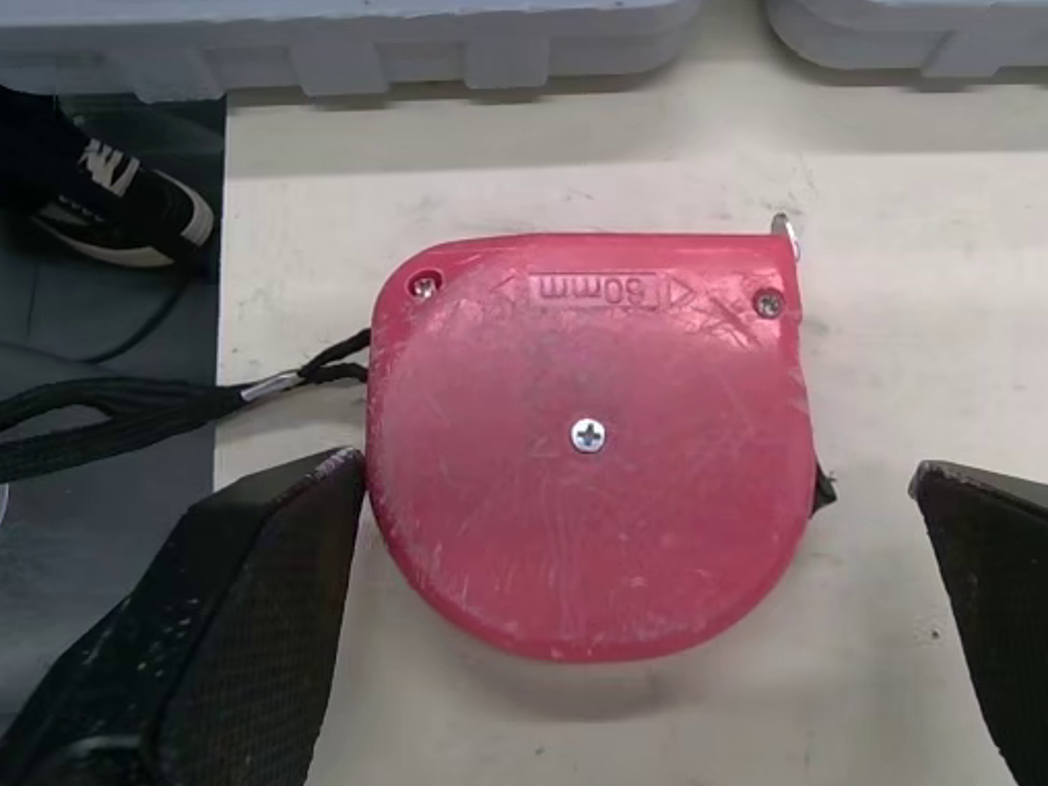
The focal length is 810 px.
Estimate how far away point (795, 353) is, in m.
0.099
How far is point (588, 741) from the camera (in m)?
0.102
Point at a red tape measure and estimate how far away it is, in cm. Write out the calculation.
Location: (595, 456)
Edges: (368, 461), (811, 433)
Span in pixels = sqrt((811 - 368)**2 + (461 - 433)**2) = 444 px
Actual span ~ 5.2 cm
Depth = focal length * actual span / span in pixels = 810 * 5.2 / 444 = 9.5 cm
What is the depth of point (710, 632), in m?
0.090
